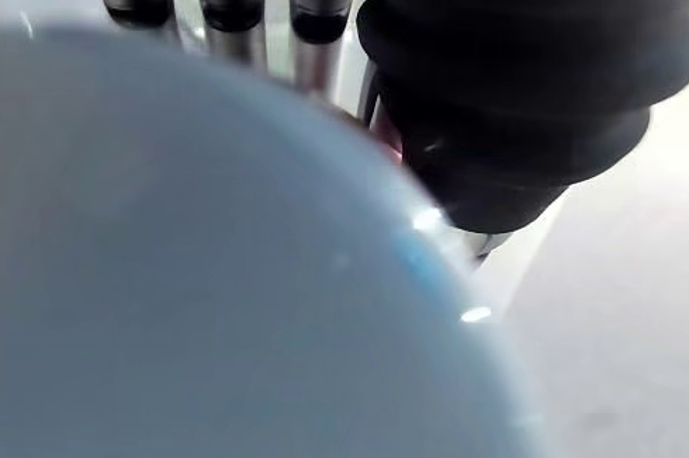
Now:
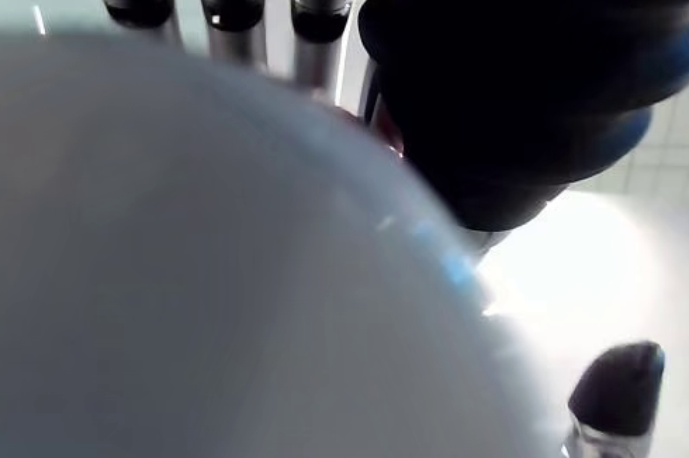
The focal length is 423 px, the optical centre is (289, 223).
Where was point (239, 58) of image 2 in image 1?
on the gripper
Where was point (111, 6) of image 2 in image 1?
on the gripper
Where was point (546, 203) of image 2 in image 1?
on the gripper
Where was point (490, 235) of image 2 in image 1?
on the gripper
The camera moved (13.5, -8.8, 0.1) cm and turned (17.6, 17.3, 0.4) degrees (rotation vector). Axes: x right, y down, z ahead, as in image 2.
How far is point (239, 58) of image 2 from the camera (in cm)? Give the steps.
Match in image 1: it moves with the camera, so can't triangulate
Estimated depth ≈ 9.7 cm
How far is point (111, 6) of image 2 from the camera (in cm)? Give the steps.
Match in image 1: it moves with the camera, so can't triangulate
Estimated depth ≈ 7.9 cm
